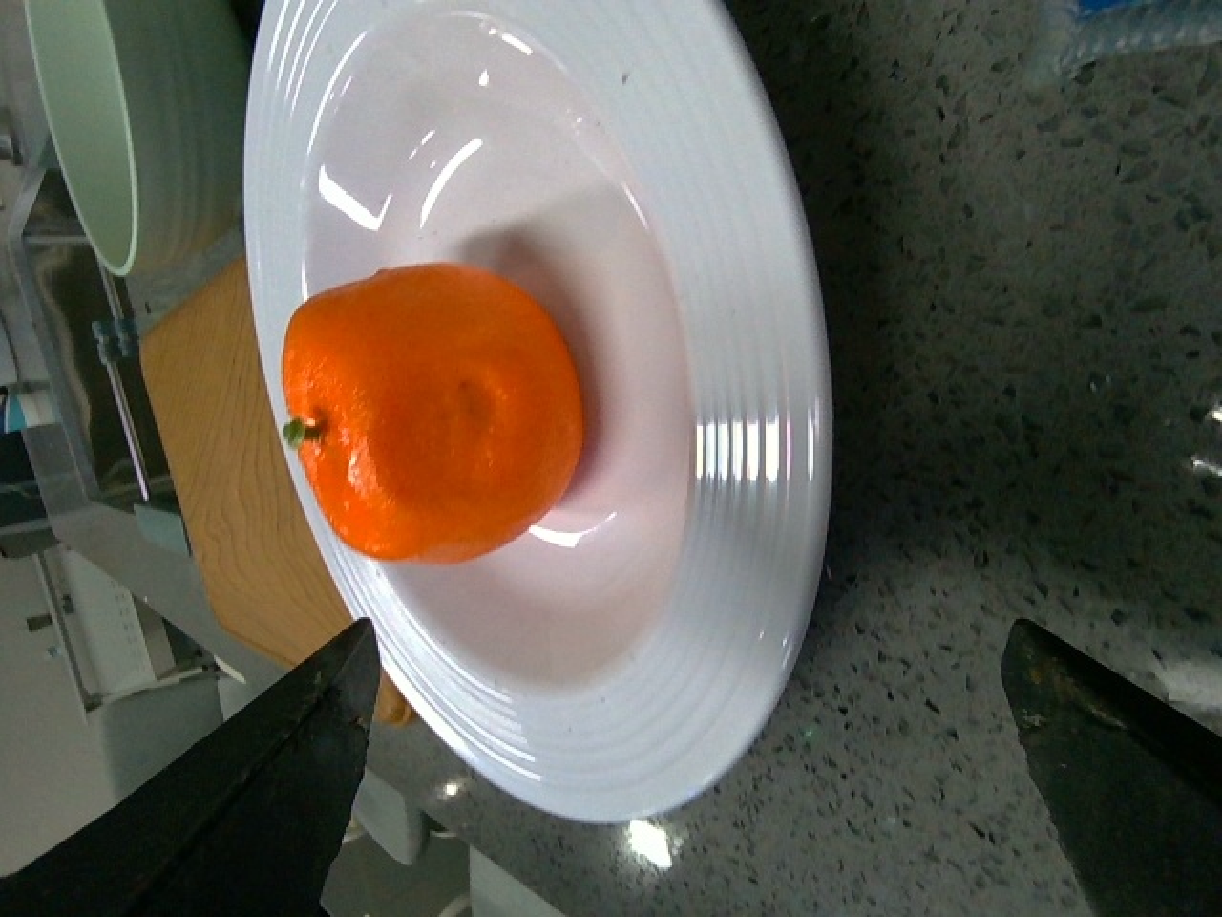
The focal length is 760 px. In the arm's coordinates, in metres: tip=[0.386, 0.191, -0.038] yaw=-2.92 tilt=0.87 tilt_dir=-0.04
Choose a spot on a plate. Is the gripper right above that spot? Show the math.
Plate: pixel (764, 461)
Where the gripper would land: (793, 579)
Offset right in the image ~ -0.006 m
Offset up in the image ~ 0.018 m
Image right, in the arm's axes = (cos(yaw), sin(yaw)) = (cos(-2.92), sin(-2.92)) = (-0.976, -0.220)
Image up, in the arm's axes = (-sin(yaw), cos(yaw)) = (0.220, -0.976)
Move = offset right * image right + offset up * image up = -0.006 * (-0.976, -0.220) + 0.018 * (0.220, -0.976) = (0.010, -0.016) m
New position = tip + move = (0.386, 0.191) + (0.010, -0.016) = (0.396, 0.175) m
Length of the move = sqrt(0.010**2 + (-0.016)**2) = 0.019 m
Lined up (within 0.02 m)? 0.019 < 0.02, so yes
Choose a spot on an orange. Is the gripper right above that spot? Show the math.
Orange: pixel (436, 409)
Where the gripper would land: (793, 579)
Offset right in the image ~ -0.078 m
Offset up in the image ~ 0.013 m
Image right, in the arm's axes = (cos(yaw), sin(yaw)) = (cos(-2.92), sin(-2.92)) = (-0.976, -0.220)
Image up, in the arm's axes = (-sin(yaw), cos(yaw)) = (0.220, -0.976)
Move = offset right * image right + offset up * image up = -0.078 * (-0.976, -0.220) + 0.013 * (0.220, -0.976) = (0.079, 0.004) m
New position = tip + move = (0.386, 0.191) + (0.079, 0.004) = (0.465, 0.195) m
Length of the move = sqrt(0.079**2 + 0.004**2) = 0.079 m
Lined up (within 0.02 m)? 0.079 >= 0.02, so no
